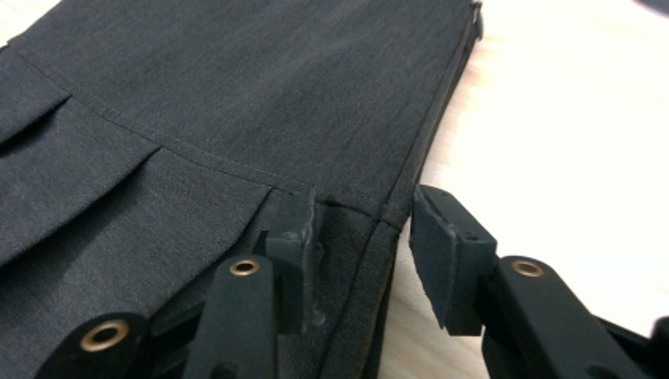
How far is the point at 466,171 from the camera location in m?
0.14

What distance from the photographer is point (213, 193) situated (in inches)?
4.06

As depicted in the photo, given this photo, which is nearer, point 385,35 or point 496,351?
point 496,351

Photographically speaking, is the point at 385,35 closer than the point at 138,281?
No

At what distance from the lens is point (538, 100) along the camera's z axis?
155 millimetres

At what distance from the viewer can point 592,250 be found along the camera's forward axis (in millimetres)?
124

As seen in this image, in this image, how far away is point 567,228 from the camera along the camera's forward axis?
129 millimetres

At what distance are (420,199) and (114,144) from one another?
4.20 inches

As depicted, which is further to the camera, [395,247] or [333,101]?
[333,101]

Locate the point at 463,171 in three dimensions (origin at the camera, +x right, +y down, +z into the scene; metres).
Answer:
(0.054, -0.007, 0.143)

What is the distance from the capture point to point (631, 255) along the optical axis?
12.2cm

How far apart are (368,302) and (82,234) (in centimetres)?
8.6

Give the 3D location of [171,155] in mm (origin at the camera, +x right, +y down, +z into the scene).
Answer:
(-54, -11, 114)

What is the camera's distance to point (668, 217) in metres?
0.13

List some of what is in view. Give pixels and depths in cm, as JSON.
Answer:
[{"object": "skirt", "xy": [237, 95], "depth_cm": 12.9}]

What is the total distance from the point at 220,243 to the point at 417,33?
0.11 metres

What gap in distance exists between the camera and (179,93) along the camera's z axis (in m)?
0.13

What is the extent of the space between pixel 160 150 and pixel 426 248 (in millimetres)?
93
